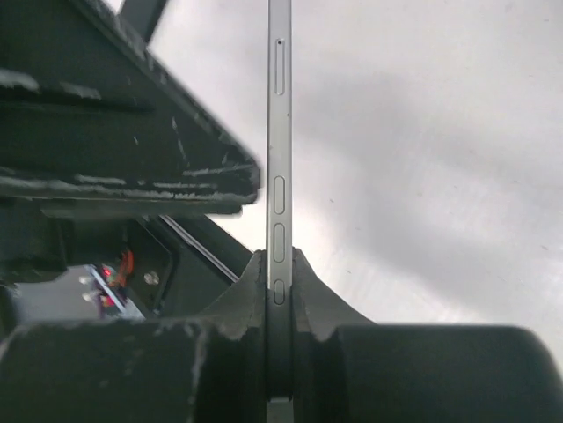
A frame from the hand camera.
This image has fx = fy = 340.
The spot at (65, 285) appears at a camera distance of forty-eight centimetres.
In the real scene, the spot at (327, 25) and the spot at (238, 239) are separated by eighteen centimetres, point to point.
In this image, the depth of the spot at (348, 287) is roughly twenty-three centimetres.
